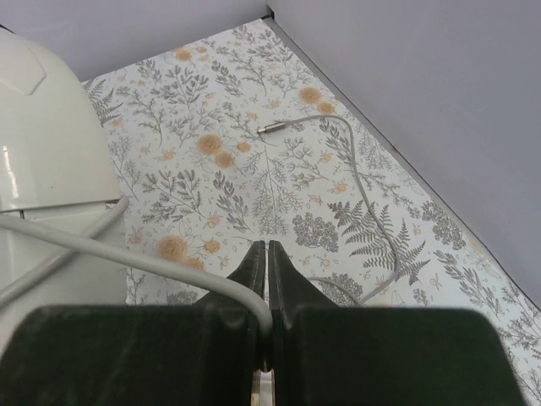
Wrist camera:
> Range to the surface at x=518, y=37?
Looks like 34 centimetres.
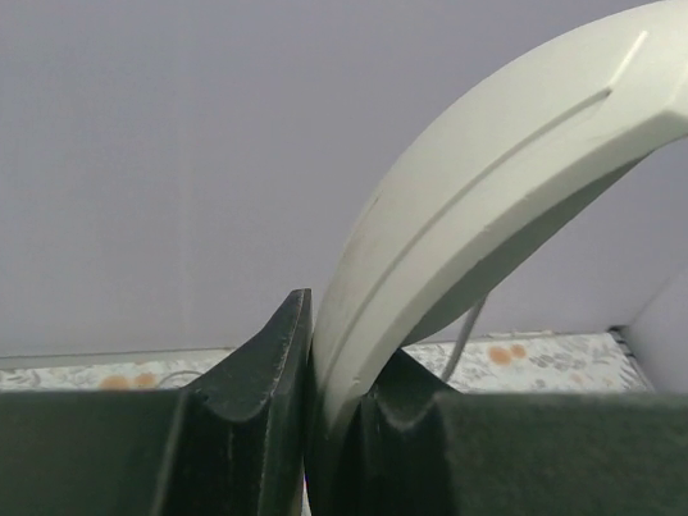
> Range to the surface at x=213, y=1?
Looks like 45 centimetres.
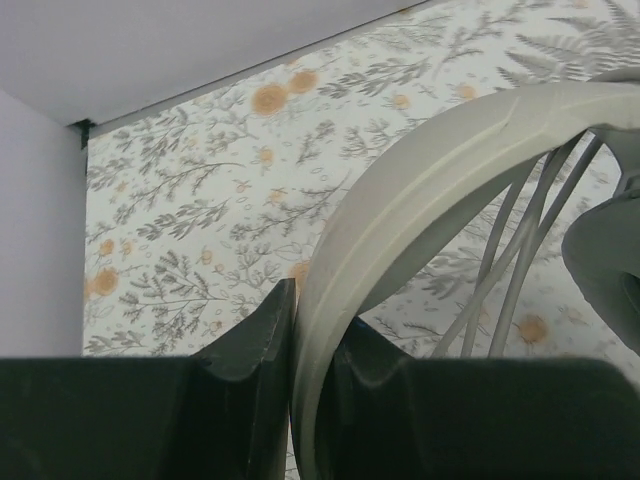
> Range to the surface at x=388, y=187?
Looks like 9 centimetres.
